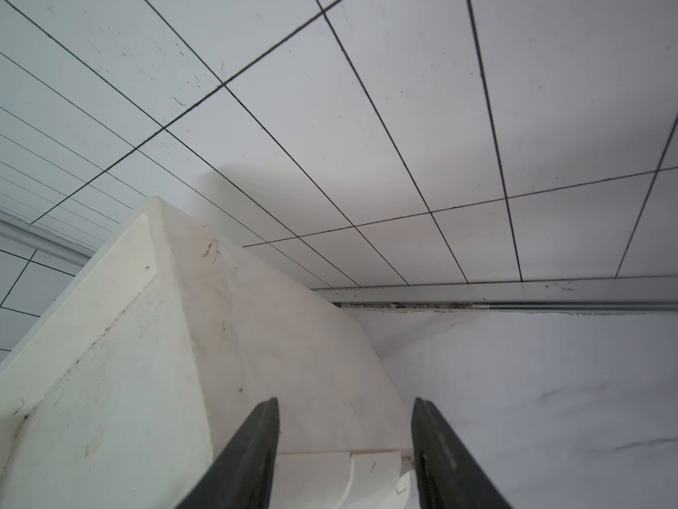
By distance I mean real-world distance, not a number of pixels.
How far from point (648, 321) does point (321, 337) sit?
0.287 metres

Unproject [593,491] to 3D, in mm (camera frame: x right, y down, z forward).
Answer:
(197, 171, 215)

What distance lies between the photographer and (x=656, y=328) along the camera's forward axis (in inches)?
9.28

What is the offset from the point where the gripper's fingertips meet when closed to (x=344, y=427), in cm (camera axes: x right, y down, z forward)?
(0.1, 5.7, 9.5)

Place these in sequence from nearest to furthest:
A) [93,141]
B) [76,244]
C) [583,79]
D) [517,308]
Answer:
[583,79] → [93,141] → [517,308] → [76,244]

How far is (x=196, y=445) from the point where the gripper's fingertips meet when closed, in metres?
0.064

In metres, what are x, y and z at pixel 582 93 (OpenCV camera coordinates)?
(0.130, -0.080, 0.149)

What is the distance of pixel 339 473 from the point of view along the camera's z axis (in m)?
0.166

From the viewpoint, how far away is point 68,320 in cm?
22.8

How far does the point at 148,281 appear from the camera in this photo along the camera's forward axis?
0.233 m

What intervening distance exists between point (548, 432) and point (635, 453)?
54 millimetres

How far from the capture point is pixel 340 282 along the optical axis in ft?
1.445

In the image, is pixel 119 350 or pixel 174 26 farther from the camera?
pixel 119 350

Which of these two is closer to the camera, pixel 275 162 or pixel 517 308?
pixel 275 162

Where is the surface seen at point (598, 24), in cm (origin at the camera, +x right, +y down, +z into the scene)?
(11.5, -9.5, 12.4)

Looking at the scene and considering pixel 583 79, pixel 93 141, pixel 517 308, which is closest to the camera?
pixel 583 79

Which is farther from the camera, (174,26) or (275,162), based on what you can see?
(275,162)

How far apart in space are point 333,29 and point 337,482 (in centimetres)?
23.1

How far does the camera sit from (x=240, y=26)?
0.151 m

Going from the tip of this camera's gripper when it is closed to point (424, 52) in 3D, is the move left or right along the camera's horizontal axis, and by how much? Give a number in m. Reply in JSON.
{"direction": "right", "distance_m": 0.043}

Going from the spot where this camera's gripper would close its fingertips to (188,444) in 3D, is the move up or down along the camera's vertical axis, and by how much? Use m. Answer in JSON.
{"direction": "down", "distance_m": 0.021}

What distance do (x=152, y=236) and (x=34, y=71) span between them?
150mm

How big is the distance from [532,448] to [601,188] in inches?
8.19

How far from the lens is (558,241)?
25.0 cm

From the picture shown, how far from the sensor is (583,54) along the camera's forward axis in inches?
5.30

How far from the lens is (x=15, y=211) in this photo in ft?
1.506

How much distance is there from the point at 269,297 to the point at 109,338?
0.130m
